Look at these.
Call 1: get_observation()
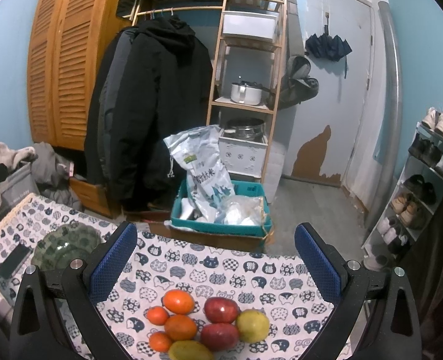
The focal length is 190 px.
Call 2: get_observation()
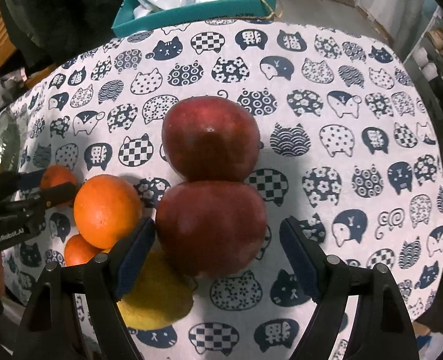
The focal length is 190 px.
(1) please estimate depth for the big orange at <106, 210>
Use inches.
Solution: 4.6
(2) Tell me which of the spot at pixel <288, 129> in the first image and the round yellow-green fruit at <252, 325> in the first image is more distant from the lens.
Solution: spot at pixel <288, 129> in the first image
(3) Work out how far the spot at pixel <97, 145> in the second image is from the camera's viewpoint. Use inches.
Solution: 7.2
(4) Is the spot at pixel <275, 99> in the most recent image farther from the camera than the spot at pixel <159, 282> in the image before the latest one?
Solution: No
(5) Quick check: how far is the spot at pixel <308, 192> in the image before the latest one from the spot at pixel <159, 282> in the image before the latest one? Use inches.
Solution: 60.8
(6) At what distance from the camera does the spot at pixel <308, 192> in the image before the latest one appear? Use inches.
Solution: 63.5
